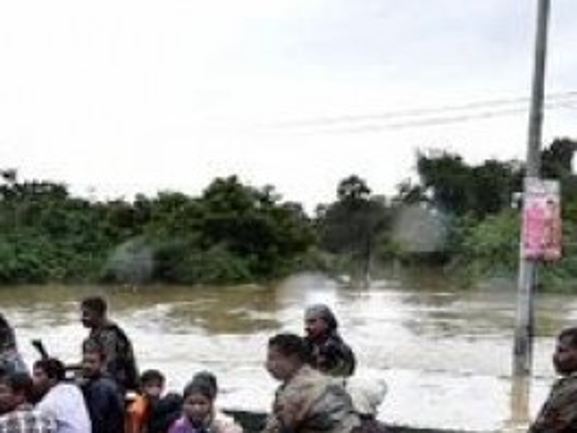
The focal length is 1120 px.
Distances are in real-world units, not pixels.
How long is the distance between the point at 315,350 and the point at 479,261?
28.7m

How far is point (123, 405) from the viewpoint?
7.09 m

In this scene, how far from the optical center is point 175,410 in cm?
764

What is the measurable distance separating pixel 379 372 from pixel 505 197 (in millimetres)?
29910

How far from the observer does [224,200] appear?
122 feet

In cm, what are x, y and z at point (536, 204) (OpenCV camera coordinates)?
(269, -10, 1323)

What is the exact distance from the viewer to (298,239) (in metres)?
38.0

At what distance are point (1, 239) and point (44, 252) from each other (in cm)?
150

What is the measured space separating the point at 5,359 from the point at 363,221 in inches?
1475

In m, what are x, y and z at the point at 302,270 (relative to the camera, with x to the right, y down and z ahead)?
(0.41, 1.82, 38.36)

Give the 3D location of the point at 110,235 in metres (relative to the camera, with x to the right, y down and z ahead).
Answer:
(-6.01, 0.61, 37.59)

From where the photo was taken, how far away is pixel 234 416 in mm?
7616

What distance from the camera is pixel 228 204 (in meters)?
37.2

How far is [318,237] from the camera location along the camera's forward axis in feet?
141

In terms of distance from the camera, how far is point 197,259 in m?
35.9

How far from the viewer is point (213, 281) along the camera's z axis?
35552 mm

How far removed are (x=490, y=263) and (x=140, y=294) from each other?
10.5m
